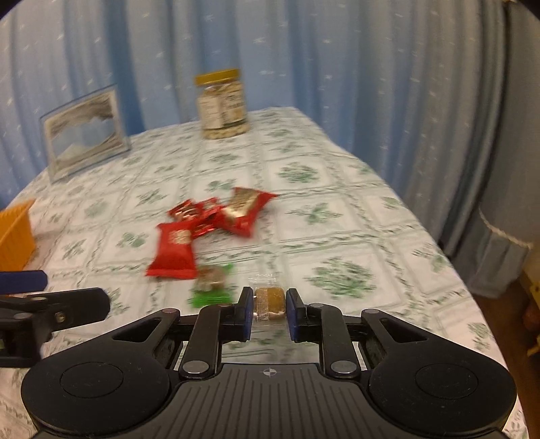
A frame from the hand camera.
From the viewpoint of this photo, the flat red packet at pixel (176, 252) is 20.9 centimetres away.
The picture puts the green-wrapped snack at pixel (211, 284) at a depth of 19.9 centimetres.
The distance from the camera to the spot at (274, 304) is 13.2 centimetres.
The red-and-gold packet at pixel (245, 208) sits 23.6 centimetres from the camera.
The distance separating the small red candy at pixel (194, 216) and the flat red packet at pixel (176, 252) is roughly 5.4 centimetres.
The camera's distance to the small red candy at pixel (194, 216) comes out to 25.2 centimetres.
Measured from the camera, the farther of the spot at (137, 282) and the spot at (238, 24) is the spot at (238, 24).
